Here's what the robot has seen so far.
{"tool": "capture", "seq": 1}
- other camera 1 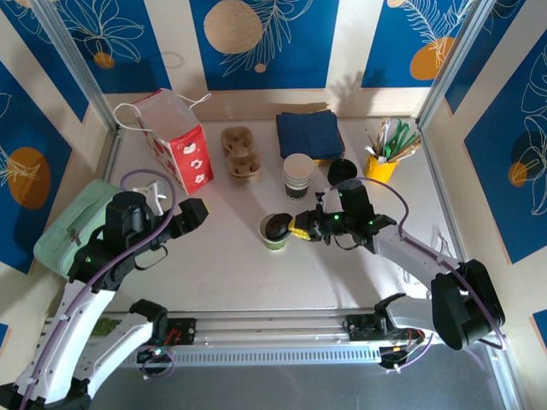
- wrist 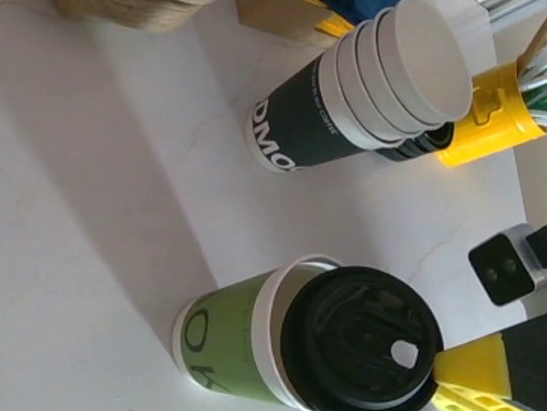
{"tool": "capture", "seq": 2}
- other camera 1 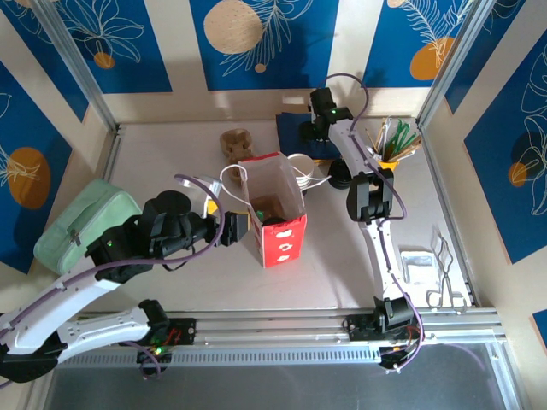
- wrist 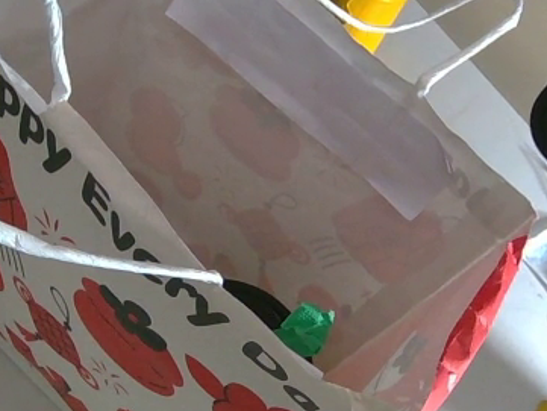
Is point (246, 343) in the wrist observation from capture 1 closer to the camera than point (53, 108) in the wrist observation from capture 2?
no
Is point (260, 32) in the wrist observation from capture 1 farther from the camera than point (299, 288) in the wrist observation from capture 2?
yes
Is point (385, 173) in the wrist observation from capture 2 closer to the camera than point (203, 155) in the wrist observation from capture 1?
yes
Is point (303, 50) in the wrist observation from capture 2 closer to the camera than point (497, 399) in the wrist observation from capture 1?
yes
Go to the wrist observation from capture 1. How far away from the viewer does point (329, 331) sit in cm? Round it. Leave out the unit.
31
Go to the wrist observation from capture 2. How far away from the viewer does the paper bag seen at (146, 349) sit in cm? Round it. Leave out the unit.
22
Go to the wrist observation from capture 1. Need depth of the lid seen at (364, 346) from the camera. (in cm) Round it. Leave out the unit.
31
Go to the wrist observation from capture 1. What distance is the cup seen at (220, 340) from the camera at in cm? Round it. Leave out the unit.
34
